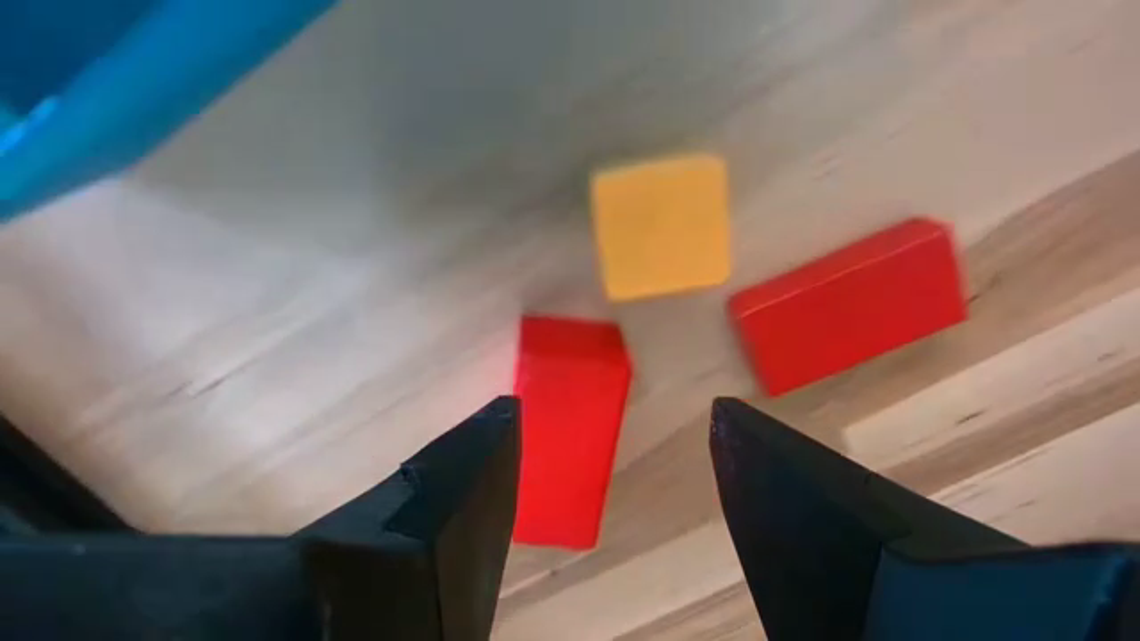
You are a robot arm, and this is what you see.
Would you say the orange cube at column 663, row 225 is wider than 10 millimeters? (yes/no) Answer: Yes
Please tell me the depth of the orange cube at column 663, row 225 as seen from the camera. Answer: Roughly 5.1 inches
